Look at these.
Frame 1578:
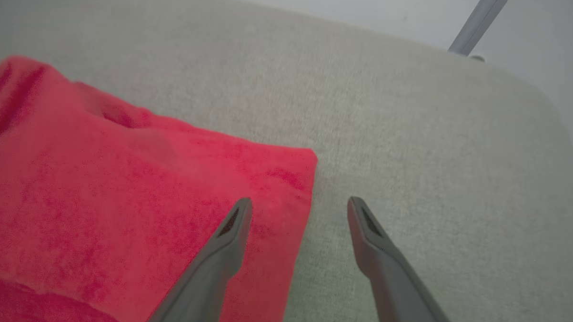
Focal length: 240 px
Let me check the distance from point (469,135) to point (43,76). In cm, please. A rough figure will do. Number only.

34

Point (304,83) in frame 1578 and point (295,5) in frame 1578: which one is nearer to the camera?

point (304,83) in frame 1578

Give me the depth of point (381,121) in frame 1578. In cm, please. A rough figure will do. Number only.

22

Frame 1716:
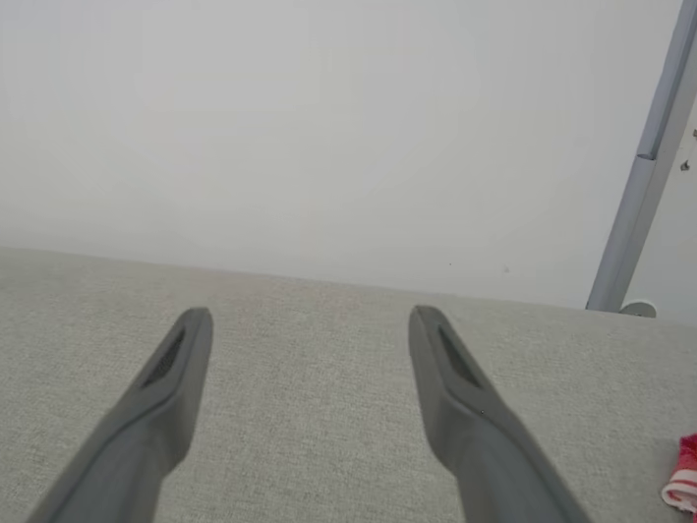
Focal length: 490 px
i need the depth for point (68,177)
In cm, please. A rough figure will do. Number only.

58

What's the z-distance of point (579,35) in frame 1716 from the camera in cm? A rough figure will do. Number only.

50

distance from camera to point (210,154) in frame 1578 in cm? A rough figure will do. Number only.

16

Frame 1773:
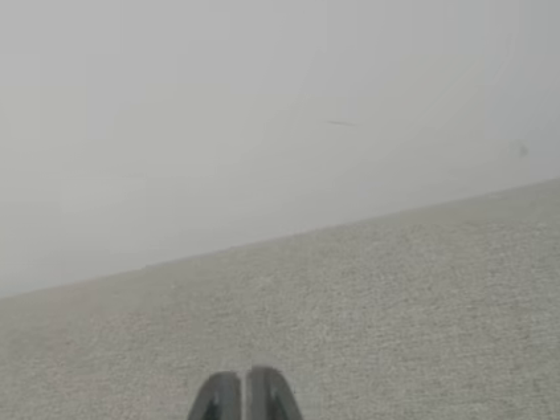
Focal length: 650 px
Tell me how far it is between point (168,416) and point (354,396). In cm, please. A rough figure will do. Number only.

9

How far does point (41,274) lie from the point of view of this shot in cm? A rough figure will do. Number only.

68

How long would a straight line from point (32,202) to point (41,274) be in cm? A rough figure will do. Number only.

8

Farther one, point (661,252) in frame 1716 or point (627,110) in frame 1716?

point (661,252) in frame 1716

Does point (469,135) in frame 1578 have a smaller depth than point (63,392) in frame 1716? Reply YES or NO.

YES

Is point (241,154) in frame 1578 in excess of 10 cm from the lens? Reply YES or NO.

YES

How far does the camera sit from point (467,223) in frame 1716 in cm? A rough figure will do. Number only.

61

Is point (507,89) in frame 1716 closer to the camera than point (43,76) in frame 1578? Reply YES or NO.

NO

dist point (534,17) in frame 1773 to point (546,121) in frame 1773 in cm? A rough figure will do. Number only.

9

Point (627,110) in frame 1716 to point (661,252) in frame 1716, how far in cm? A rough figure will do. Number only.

19

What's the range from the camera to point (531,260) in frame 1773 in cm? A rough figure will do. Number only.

34

